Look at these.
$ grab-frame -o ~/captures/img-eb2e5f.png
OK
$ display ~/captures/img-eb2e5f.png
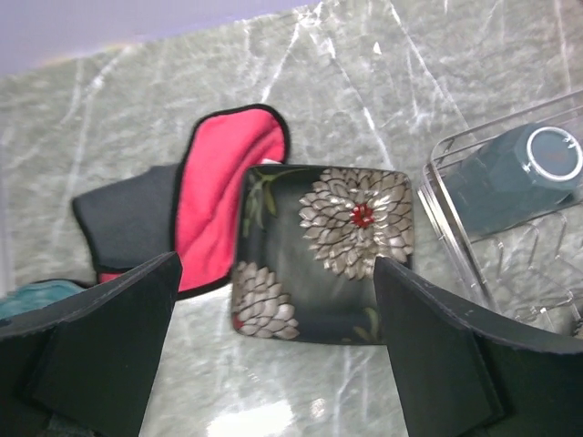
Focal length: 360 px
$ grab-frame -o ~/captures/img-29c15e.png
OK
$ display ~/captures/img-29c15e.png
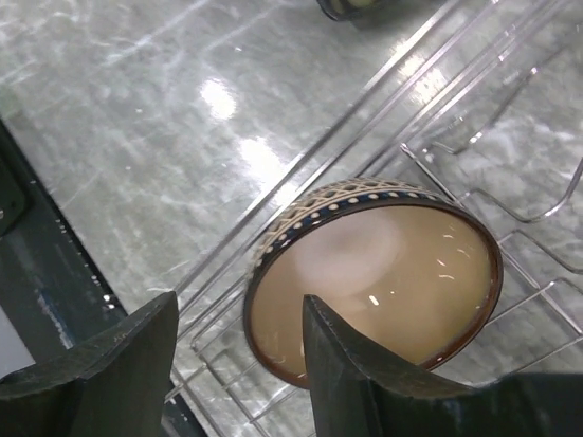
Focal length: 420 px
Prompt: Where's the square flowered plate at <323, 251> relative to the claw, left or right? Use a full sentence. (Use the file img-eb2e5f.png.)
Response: The side of the gripper that the square flowered plate at <323, 251> is on is the right.

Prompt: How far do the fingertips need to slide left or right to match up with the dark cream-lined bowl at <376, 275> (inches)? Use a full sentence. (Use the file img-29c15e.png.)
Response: Seen from the wrist camera, the dark cream-lined bowl at <376, 275> is offset from the fingertips by 2.6 inches right.

